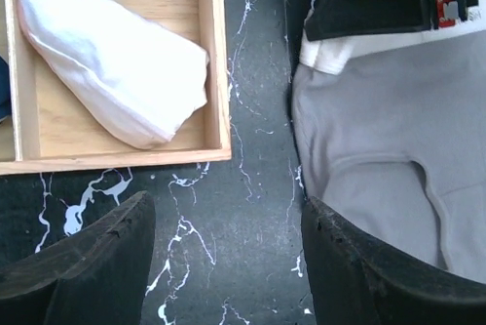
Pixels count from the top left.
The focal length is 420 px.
Camera-to-underwear at (454,118) range (cm)? Just the number.
=> 33.5
What's the span of the white cloth at (130,66) along its longest direction (cm)? Just the number.
=> 10.4
For my lab report, what is the width of the white cloth at (130,66) (cm)? Just the number.
=> 6.0
